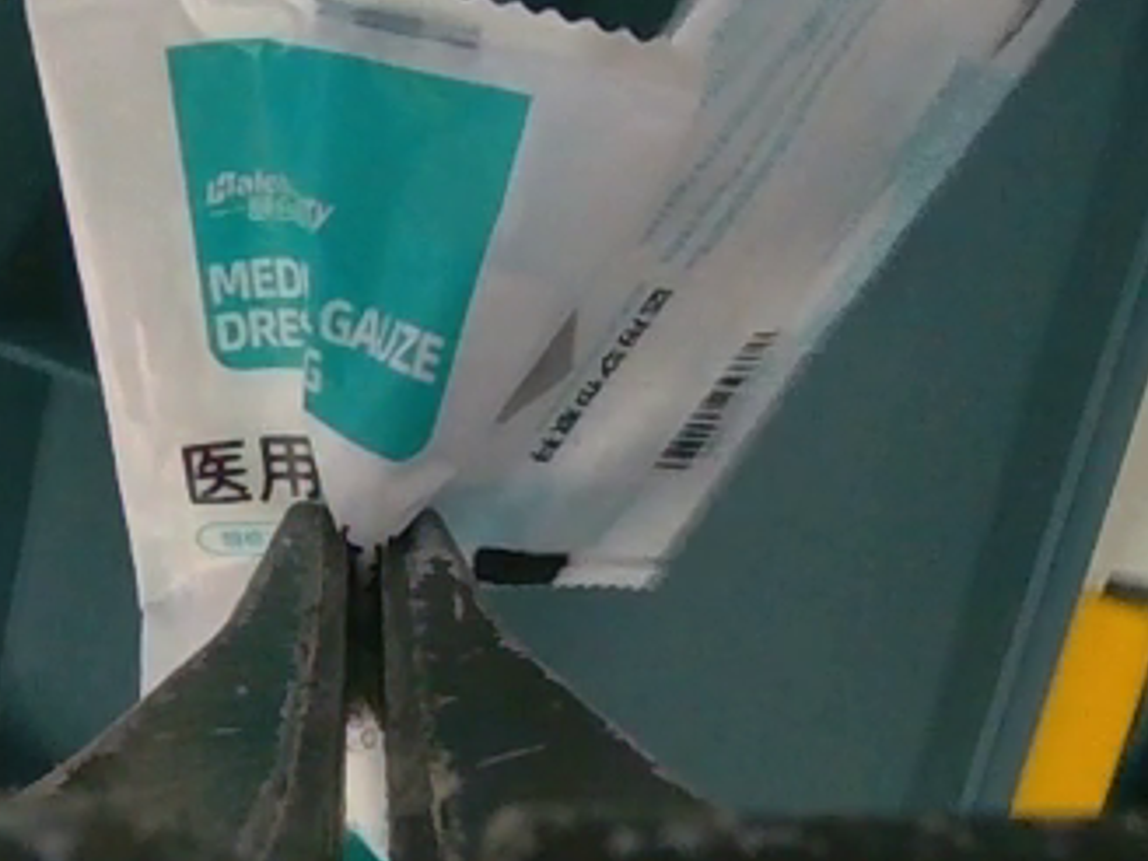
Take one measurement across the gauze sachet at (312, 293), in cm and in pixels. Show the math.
True size ≈ 4.8 cm
Edge pixels: (93, 332), (628, 238)
Apparent size = sqrt((628 - 93)^2 + (332 - 238)^2) = 543 px
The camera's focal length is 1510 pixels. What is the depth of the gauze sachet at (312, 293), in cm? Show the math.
Depth = focal length * true size / apparent size = 1510 * 4.8 / 543 = 13.3 cm
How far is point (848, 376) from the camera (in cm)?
18.1
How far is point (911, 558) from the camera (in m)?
0.178
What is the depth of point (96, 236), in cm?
13.3
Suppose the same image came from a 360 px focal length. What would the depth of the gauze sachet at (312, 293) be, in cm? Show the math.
Depth = focal length * true size / apparent size = 360 * 4.8 / 543 = 3.2 cm
